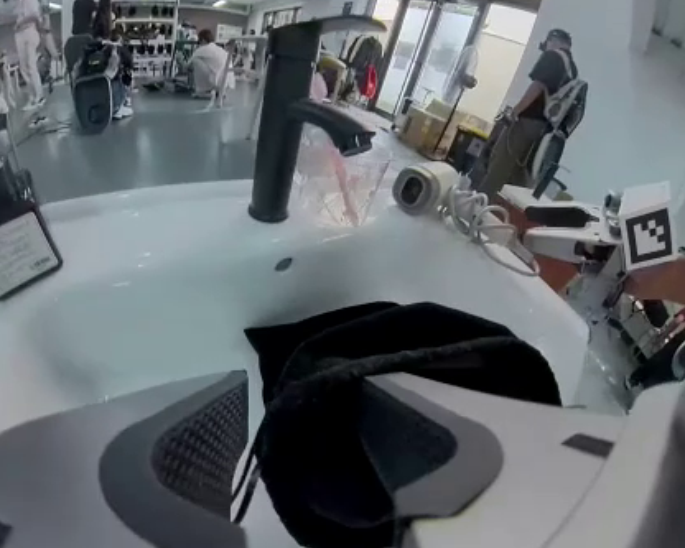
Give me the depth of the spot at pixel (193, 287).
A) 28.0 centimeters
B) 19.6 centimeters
B

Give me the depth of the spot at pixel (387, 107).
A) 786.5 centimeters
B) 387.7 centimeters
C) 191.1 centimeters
B

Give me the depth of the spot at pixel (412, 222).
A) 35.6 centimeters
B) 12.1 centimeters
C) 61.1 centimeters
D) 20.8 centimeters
A

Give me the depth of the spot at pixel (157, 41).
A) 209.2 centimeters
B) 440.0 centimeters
A

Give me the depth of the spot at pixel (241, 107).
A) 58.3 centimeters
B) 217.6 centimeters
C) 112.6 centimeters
B

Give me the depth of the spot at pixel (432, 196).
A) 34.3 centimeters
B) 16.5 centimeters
A

